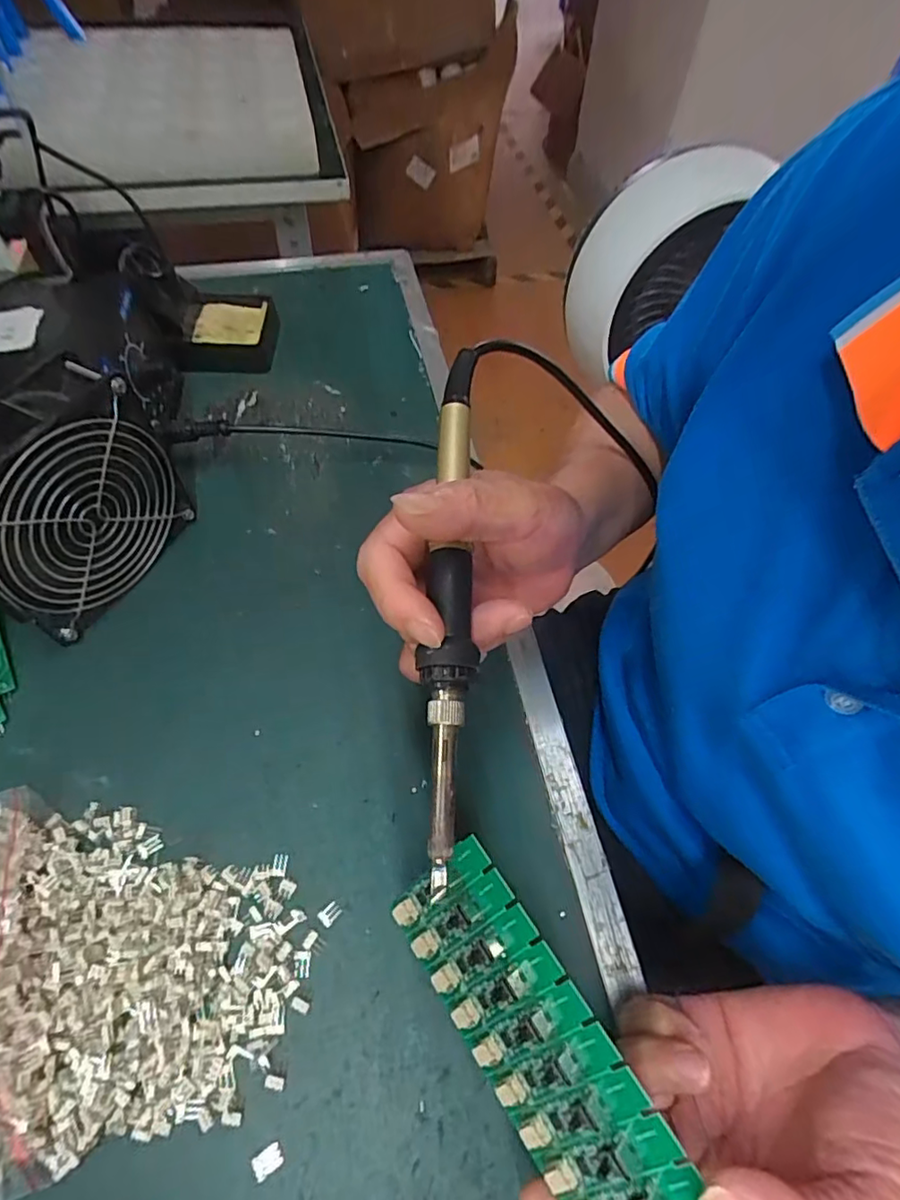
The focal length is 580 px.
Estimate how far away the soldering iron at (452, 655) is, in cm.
21.4
